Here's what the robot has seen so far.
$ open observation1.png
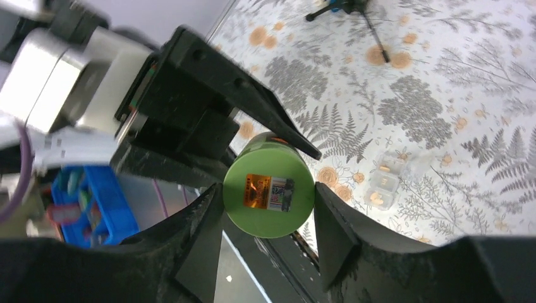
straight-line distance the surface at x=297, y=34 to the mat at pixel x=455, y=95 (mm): 321
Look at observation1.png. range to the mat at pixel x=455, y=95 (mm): 419
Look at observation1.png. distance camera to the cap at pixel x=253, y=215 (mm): 143
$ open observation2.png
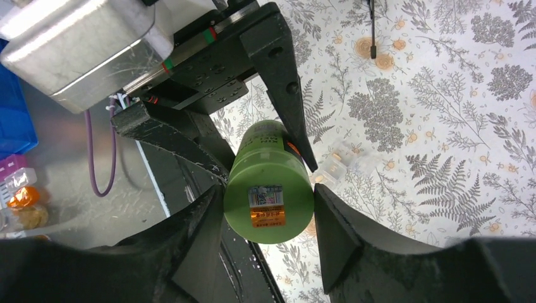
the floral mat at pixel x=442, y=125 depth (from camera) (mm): 451
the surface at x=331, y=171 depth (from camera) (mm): 480
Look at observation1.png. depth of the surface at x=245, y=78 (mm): 181
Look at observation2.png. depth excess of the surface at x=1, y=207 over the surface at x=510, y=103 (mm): 176
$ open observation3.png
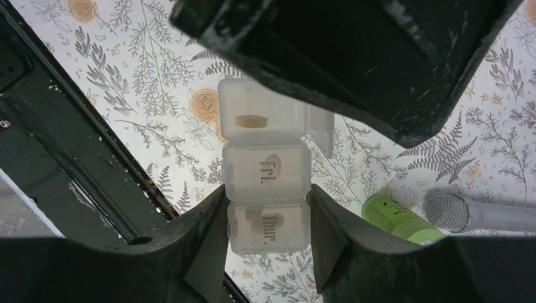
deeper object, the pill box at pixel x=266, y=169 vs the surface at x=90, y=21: surface at x=90, y=21
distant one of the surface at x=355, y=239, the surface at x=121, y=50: surface at x=121, y=50
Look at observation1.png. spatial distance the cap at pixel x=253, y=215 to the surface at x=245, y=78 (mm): 91
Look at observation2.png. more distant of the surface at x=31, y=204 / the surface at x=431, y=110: surface at x=31, y=204
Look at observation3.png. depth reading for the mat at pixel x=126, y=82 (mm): 326
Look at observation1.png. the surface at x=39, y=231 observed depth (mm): 1919
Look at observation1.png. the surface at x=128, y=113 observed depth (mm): 176
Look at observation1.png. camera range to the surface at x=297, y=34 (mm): 576
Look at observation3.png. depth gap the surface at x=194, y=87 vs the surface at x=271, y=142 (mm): 208
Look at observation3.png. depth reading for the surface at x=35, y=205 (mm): 342
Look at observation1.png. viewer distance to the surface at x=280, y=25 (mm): 602
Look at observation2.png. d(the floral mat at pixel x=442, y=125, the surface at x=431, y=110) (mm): 31
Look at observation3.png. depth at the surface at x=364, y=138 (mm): 352
